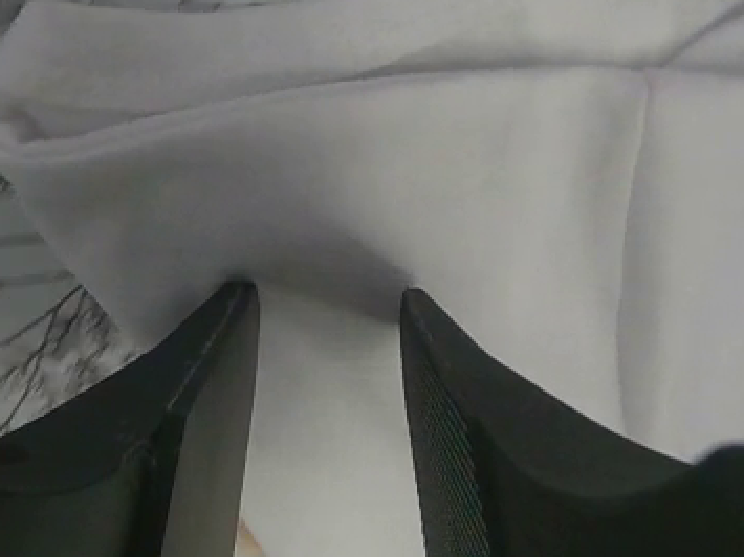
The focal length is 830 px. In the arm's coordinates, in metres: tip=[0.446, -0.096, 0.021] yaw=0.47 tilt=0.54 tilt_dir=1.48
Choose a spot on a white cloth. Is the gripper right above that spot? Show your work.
White cloth: at (677, 126)
Spot straight below the gripper: (313, 290)
Error right in the image ~ 0.074 m
Error up in the image ~ 0.026 m
Image right, in the arm's axes = (cos(yaw), sin(yaw)) = (cos(0.47), sin(0.47)) = (0.892, 0.453)
Image up, in the arm's axes = (-sin(yaw), cos(yaw)) = (-0.453, 0.892)
Move = error right * image right + error up * image up = 0.074 * (0.892, 0.453) + 0.026 * (-0.453, 0.892) = (0.054, 0.057) m
New position = tip + move = (0.446, -0.096) + (0.054, 0.057) = (0.500, -0.039) m
Length of the move = sqrt(0.054**2 + 0.057**2) = 0.079 m
Lined up (within 0.02 m)? 0.079 >= 0.02, so no
